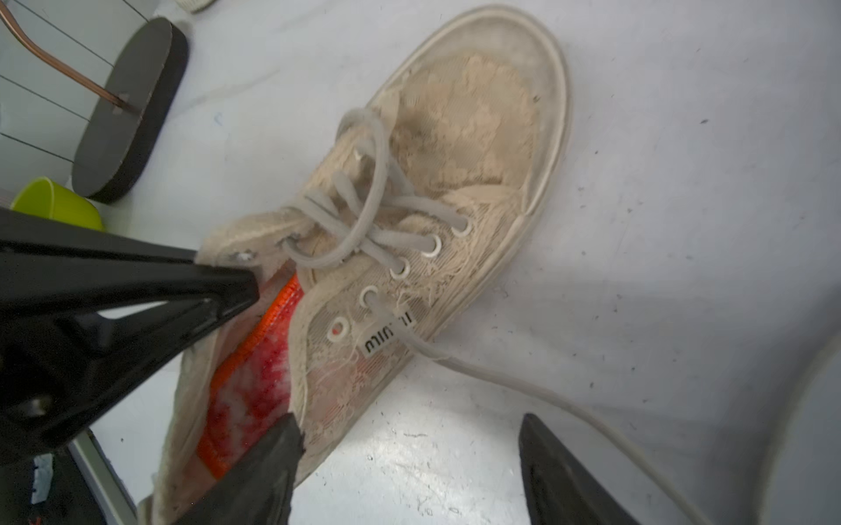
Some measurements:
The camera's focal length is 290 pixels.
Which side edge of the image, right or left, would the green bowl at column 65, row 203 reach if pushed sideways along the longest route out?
Right.
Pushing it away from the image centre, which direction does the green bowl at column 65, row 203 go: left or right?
Left.
